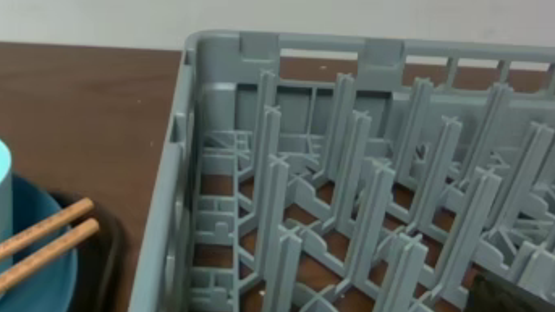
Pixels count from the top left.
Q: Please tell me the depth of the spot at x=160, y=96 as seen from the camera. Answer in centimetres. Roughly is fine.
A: 50 centimetres
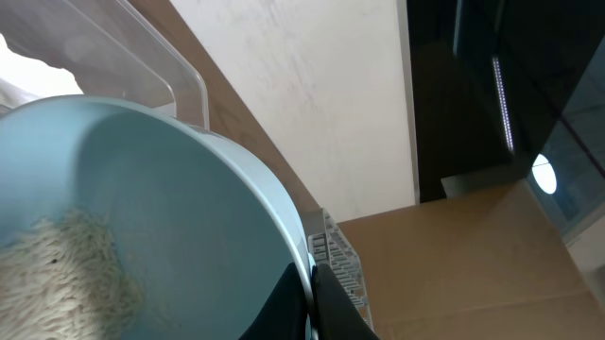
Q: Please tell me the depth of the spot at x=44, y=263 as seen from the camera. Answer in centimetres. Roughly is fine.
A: 12 centimetres
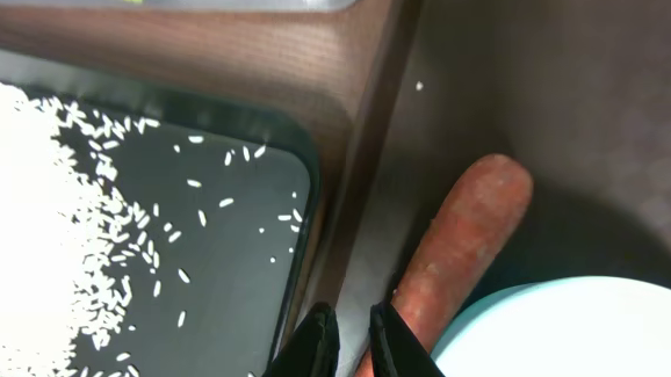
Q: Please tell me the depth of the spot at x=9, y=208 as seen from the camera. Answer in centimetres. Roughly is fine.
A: 18 centimetres
